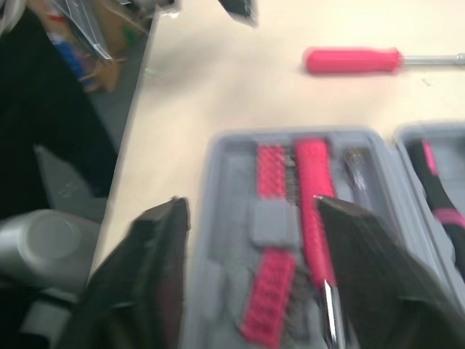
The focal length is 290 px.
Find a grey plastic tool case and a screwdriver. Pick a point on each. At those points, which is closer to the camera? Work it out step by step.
Grey plastic tool case: at (227, 254), depth ≈ 16.7 cm
Screwdriver: at (320, 61), depth ≈ 27.2 cm
Comparison: 16.7 < 27.2
Answer: grey plastic tool case
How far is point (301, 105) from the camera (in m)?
0.254
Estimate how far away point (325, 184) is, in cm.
17.6
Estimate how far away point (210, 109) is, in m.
0.266
